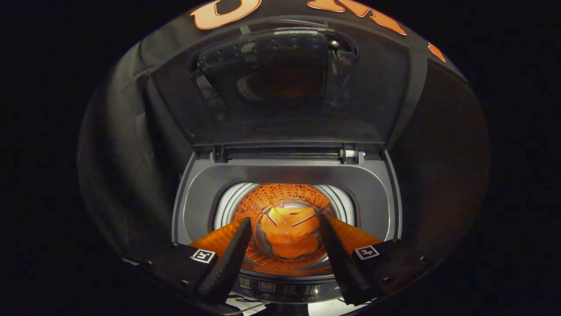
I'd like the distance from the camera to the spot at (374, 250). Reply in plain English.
6.3 centimetres or so.
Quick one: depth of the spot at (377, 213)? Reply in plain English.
I'd estimate 17.4 centimetres.
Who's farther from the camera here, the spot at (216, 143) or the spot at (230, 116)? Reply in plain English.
That would be the spot at (216, 143).
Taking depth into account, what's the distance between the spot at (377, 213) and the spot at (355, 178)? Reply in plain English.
It's about 7.7 centimetres.
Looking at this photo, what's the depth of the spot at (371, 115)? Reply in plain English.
16.9 centimetres, roughly.
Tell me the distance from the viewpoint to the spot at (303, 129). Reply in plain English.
It's 20.0 centimetres away.
